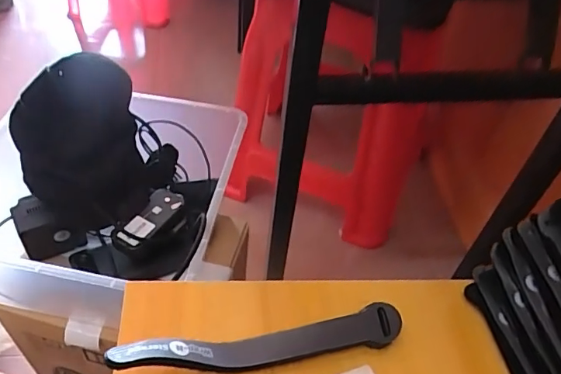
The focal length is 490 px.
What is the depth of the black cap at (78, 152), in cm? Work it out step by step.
Endpoints: (87, 52), (87, 231)
Actual size ≈ 24.2 cm
Size in the image = 231 - 52 = 179 px
Distance from the camera = focal length * actual size / size in the image = 490 * 24.2 / 179 = 66.2 cm
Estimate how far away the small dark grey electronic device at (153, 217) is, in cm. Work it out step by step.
Endpoints: (124, 251), (181, 194)
Actual size ≈ 10.2 cm
Size in the image = sqrt((181 - 124)^2 + (251 - 194)^2) = 81 px
Distance from the camera = focal length * actual size / size in the image = 490 * 10.2 / 81 = 61.7 cm
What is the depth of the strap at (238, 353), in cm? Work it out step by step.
Endpoints: (112, 368), (402, 321)
Actual size ≈ 19.0 cm
Size in the image = sqrt((402 - 112)^2 + (368 - 321)^2) = 294 px
Distance from the camera = focal length * actual size / size in the image = 490 * 19.0 / 294 = 31.7 cm
